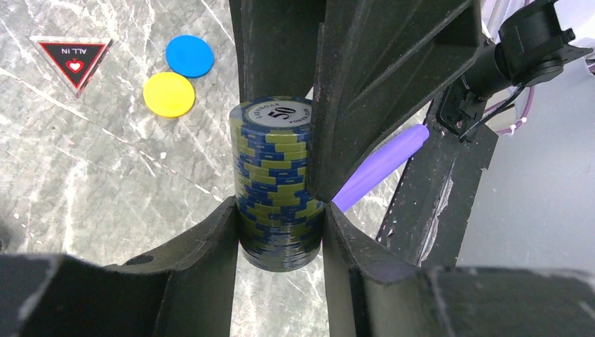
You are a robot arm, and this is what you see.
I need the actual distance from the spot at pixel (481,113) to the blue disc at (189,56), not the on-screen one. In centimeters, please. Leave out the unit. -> 42.1
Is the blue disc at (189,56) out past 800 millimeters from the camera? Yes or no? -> No.
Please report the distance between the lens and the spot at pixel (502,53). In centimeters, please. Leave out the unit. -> 40.2
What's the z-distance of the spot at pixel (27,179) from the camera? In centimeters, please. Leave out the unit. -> 26.5
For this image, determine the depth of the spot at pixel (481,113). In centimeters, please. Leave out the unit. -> 45.8
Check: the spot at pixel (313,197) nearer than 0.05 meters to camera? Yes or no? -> No.
